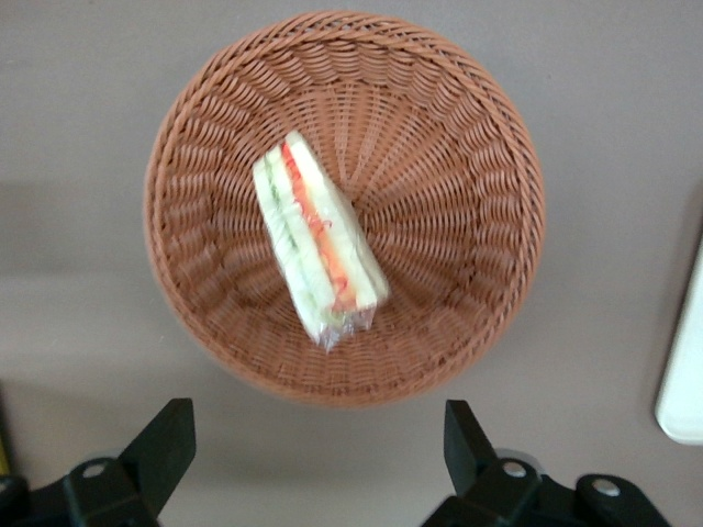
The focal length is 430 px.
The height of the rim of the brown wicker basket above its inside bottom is 4 cm.
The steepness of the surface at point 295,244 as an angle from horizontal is 46 degrees.
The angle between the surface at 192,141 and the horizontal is 63 degrees.
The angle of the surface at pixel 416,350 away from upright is 34 degrees.
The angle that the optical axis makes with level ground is 73 degrees.
